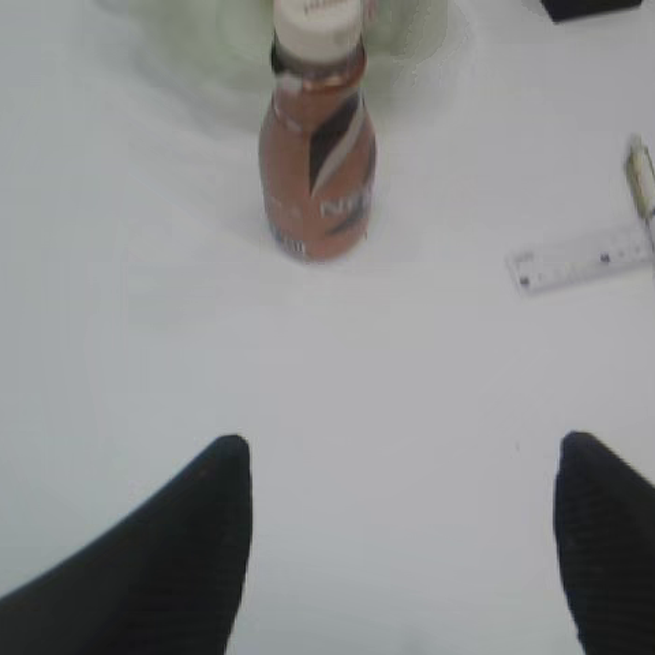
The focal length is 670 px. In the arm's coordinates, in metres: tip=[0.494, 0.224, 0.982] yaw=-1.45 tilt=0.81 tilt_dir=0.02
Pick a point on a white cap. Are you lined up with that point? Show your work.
White cap: pixel (318, 30)
Going straight down, the gripper lands at: (345, 566)
Error right in the image ≈ -0.025 m
Error up in the image ≈ 0.167 m
Image right, in the arm's axes = (cos(yaw), sin(yaw)) = (cos(-1.45), sin(-1.45)) = (0.121, -0.993)
Image up, in the arm's axes = (-sin(yaw), cos(yaw)) = (0.993, 0.121)
Move = error right * image right + error up * image up = -0.025 * (0.121, -0.993) + 0.167 * (0.993, 0.121) = (0.163, 0.045) m
Goal = tip + move = (0.494, 0.224) + (0.163, 0.045) = (0.657, 0.269) m
Distance to move = sqrt(0.163^2 + 0.045^2) = 0.169 m
Lined up (within 0.02 m)? 0.169 >= 0.02, so no
